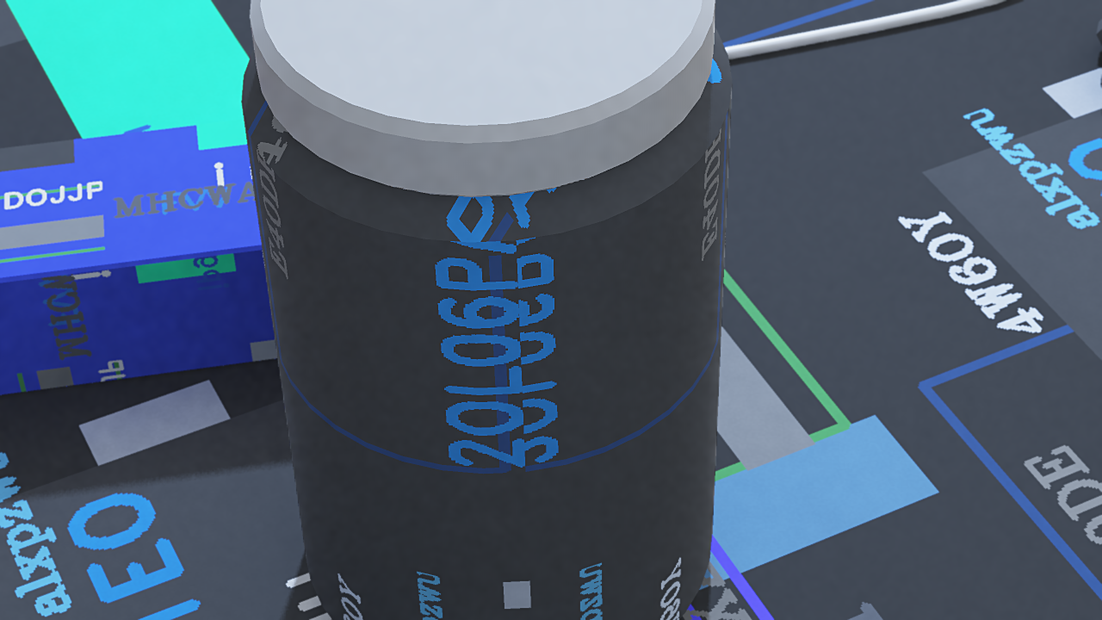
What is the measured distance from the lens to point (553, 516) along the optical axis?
42.7 centimetres

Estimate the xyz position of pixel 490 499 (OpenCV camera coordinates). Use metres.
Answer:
(-0.011, 0.034, 0.422)

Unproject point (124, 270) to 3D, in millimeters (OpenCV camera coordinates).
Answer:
(-94, -9, 513)

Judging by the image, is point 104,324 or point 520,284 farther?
point 104,324

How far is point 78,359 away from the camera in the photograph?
529 mm

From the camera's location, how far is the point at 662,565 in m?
0.455

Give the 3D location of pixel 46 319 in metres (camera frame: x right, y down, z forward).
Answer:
(-0.112, 0.002, 0.519)

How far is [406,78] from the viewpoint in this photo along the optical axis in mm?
378

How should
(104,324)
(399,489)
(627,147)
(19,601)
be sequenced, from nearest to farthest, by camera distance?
(627,147), (399,489), (19,601), (104,324)

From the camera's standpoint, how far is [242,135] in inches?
21.39

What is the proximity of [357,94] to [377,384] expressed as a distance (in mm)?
58

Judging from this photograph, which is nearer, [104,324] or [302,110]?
[302,110]

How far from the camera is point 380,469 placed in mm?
425

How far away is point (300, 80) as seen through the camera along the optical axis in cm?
37.9

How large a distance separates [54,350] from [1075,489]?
22.9 centimetres

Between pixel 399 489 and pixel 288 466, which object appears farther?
pixel 288 466

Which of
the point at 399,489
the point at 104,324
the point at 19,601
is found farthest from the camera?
the point at 104,324

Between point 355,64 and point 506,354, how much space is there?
56 mm

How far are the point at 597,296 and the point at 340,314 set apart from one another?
0.148ft

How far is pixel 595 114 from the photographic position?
372 mm

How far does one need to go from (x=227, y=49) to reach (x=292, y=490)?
0.531 feet

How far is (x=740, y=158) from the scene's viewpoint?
1.932 feet
